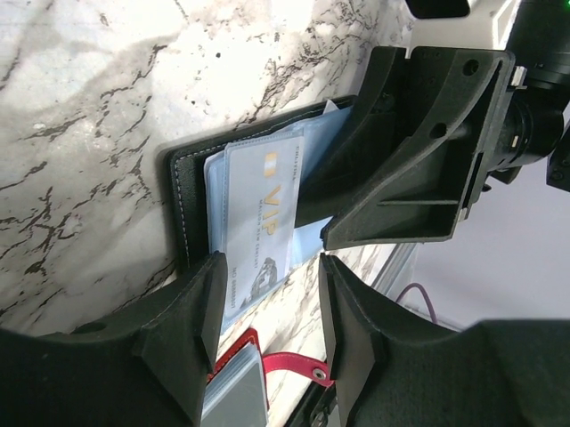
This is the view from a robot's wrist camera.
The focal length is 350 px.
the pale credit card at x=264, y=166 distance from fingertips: 4.4 cm
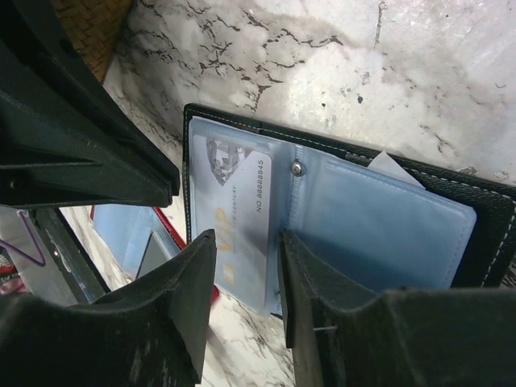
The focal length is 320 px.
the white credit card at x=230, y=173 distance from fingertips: 3.2 cm
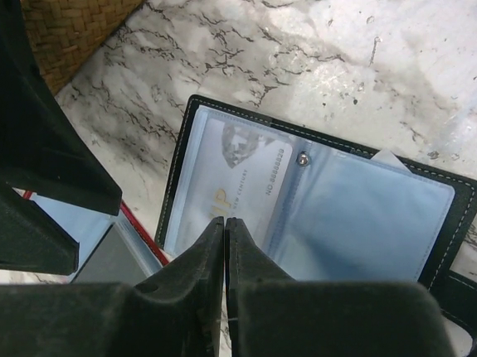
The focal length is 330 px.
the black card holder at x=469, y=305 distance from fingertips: 10.7 cm
